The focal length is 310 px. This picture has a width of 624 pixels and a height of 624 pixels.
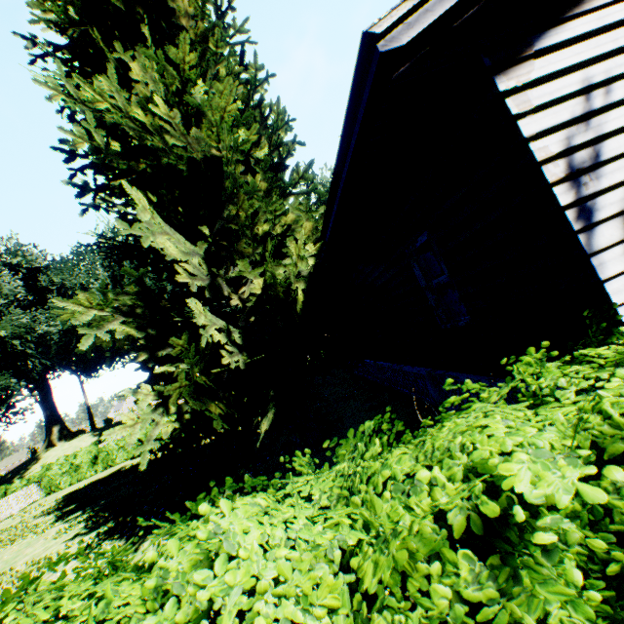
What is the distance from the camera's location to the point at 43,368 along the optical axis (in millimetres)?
41594

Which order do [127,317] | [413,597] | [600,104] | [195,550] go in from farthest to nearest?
[127,317] → [600,104] → [195,550] → [413,597]

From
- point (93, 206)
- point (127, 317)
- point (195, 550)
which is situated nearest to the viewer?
point (195, 550)

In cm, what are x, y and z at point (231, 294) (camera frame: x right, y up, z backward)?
(-187, 40, -727)

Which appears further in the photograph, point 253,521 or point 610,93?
point 610,93

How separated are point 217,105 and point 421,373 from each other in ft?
27.0

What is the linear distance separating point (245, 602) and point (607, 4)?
537cm

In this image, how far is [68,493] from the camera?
20.8 meters

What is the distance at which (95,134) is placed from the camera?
7.26m

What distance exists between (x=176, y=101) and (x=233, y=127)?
61.2 inches

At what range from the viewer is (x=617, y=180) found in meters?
2.77

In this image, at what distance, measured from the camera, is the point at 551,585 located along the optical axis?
0.91 metres

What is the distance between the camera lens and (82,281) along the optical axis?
49031 millimetres

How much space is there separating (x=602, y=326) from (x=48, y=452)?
59.6 metres

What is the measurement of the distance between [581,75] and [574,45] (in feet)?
1.03

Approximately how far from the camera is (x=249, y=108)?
9.21m

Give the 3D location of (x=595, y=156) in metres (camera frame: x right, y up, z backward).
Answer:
(2.53, 1.39, -2.79)

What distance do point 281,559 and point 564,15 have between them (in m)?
4.85

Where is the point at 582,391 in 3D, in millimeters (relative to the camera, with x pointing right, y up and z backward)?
(1730, -508, -1995)

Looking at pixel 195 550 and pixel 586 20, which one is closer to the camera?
pixel 195 550

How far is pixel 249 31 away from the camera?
30.8 feet

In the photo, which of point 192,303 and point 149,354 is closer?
point 192,303

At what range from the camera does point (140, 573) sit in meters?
1.98
